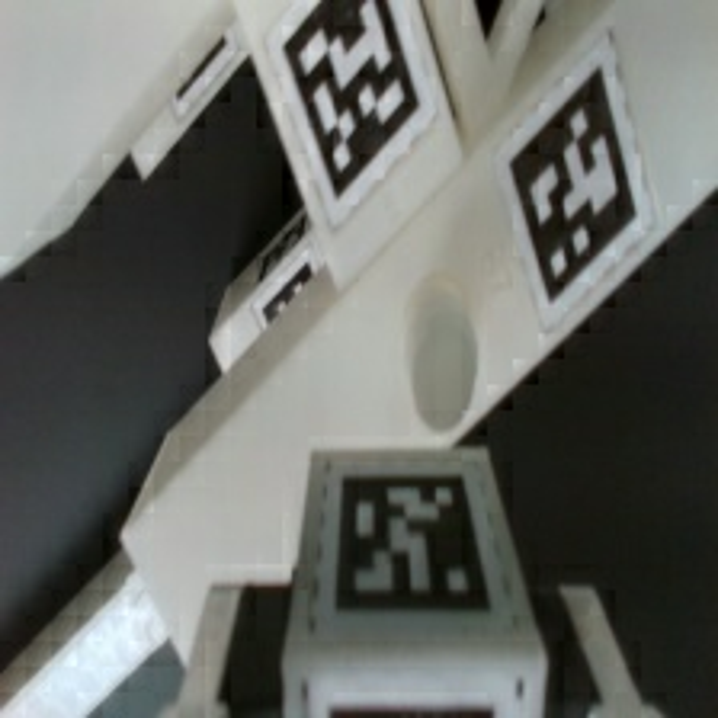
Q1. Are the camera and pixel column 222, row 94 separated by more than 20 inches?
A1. Nope

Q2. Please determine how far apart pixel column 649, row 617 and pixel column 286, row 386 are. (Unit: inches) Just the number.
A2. 8.3

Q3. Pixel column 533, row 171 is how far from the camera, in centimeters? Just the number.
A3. 10.5

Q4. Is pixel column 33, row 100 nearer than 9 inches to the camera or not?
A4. Yep

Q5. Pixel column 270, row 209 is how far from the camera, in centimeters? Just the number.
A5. 20.6

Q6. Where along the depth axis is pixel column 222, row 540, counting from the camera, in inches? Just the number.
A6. 4.7

